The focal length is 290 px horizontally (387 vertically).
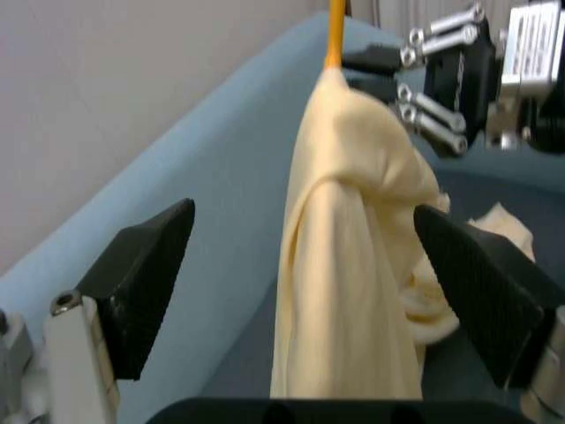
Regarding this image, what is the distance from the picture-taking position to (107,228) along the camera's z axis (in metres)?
0.52

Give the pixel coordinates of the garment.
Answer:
(353, 266)

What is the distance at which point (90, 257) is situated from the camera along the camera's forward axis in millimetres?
495

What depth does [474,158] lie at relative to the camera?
666mm
